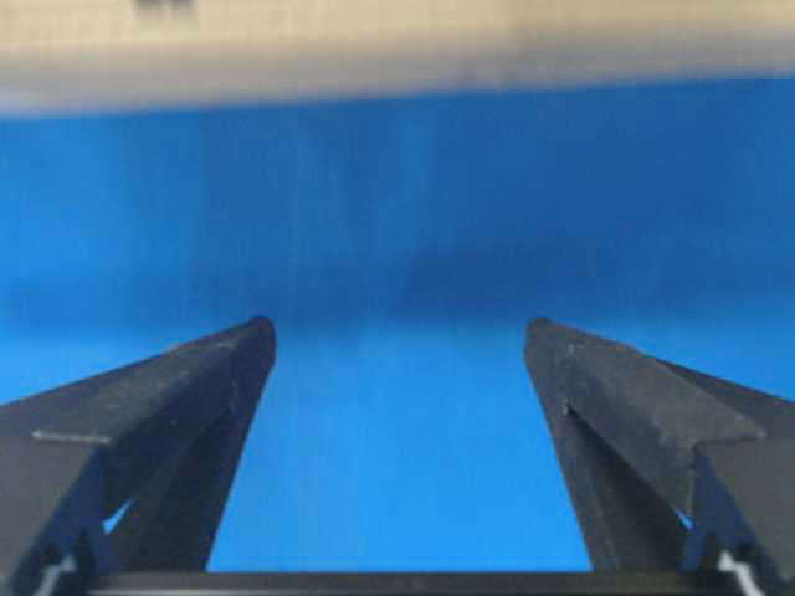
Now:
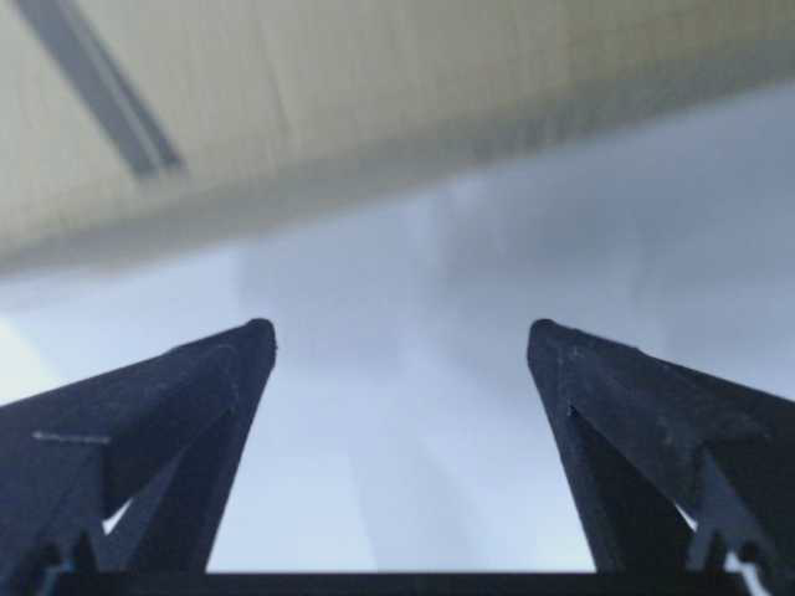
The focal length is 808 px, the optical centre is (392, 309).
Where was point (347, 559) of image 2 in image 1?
out of view
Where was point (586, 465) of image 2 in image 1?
on the gripper
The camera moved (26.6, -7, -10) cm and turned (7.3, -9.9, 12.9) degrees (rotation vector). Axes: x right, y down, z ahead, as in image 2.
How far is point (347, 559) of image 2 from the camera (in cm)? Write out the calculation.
In image 1: out of view, so can't triangulate
Depth ≈ 26.6 cm
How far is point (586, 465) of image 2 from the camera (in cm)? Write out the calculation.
In image 1: it moves with the camera, so can't triangulate
Depth ≈ 14.0 cm
